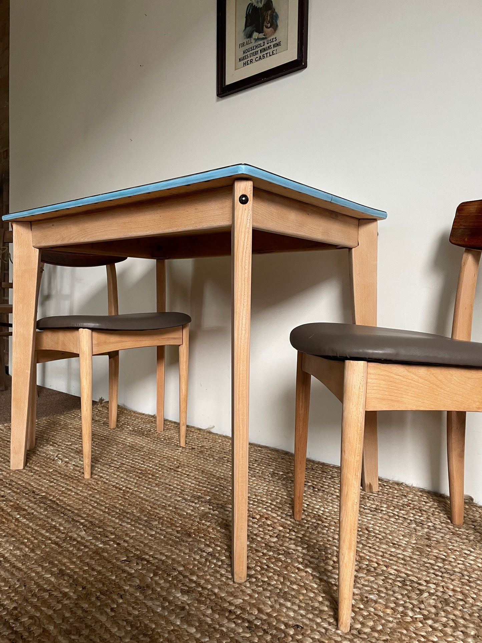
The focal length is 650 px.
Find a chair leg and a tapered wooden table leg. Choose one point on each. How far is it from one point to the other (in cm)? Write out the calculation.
Chair leg: at (350, 485), depth: about 114.6 cm
Tapered wooden table leg: at (241, 363), depth: about 129.6 cm
Difference across the image: about 28.2 cm
Depth difference = 129.6 - 114.6 = 15.0 cm
Distance = sqrt(difference across the image^2 + depth difference^2) = sqrt(28.2^2 + 15.0^2) = 31.9 cm
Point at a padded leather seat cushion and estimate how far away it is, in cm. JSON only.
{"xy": [116, 321], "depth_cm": 183.0}
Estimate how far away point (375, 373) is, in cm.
114.9
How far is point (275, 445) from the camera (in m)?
2.140
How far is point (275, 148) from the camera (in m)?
2.112
